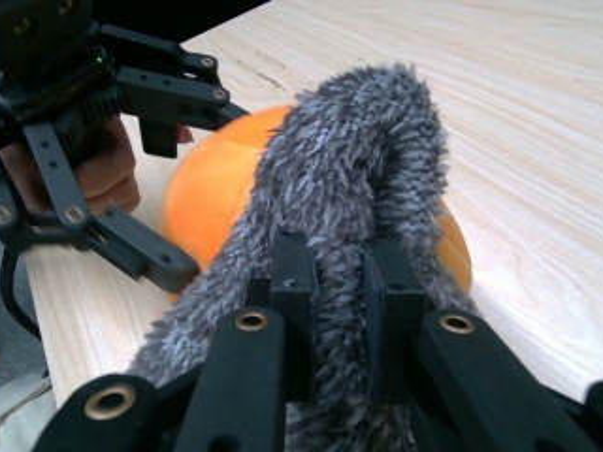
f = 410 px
Need depth of the point at (104, 274) from the camera. -> 0.28 meters.
How much distance separates the camera from the point at (432, 204)? -> 0.10 meters.
I'd like the distance from the camera to the point at (453, 63). -> 0.37 meters.
How far is the point at (325, 238) from where the picture was taken? -> 0.09 meters.
